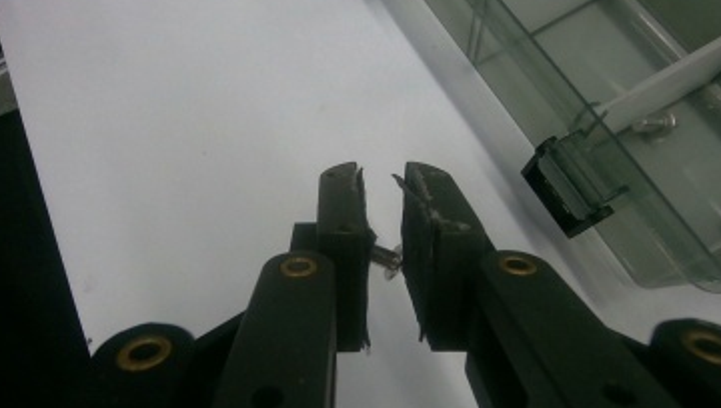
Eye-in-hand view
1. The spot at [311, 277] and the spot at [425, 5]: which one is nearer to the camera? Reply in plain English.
The spot at [311, 277], it seems.
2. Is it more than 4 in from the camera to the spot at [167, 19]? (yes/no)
Yes.
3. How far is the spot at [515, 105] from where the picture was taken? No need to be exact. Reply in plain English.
The camera is 6 in from the spot at [515, 105].
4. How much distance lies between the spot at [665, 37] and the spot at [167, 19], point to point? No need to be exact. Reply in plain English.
8 in
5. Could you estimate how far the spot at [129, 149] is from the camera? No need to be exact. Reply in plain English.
7 in from the camera.
